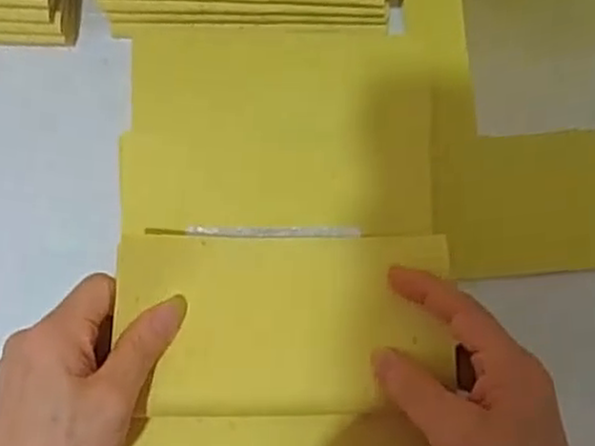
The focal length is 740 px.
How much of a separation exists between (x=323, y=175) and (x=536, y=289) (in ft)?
0.46

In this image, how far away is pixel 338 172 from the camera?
37.7cm

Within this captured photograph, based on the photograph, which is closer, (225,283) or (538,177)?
(225,283)

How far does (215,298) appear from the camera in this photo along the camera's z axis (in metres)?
0.35

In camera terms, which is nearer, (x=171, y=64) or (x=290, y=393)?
(x=290, y=393)

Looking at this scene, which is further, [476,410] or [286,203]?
[286,203]

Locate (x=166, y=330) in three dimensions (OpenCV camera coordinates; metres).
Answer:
(-0.061, 0.050, 0.339)

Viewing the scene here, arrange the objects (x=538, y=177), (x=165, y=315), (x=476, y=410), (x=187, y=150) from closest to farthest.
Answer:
(x=476, y=410), (x=165, y=315), (x=187, y=150), (x=538, y=177)

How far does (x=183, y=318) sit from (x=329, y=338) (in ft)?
0.23

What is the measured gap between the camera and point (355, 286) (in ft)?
1.15

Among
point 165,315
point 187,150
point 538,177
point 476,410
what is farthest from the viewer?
point 538,177

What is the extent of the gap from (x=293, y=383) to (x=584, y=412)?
0.555 feet

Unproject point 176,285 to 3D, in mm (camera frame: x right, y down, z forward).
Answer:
(-57, 30, 348)

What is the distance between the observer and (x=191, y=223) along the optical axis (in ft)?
1.23

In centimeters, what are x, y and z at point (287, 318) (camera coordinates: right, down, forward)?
(-0.5, 4.6, 35.2)

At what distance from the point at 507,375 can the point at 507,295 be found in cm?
11.2

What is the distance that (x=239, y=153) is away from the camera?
377 millimetres

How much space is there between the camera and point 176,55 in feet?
1.27

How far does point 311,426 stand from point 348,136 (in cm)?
14.6

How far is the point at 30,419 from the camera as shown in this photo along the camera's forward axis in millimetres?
290

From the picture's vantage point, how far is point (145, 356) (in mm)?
324

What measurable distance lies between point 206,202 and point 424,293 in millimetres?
119

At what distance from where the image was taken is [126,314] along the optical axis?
0.34 m
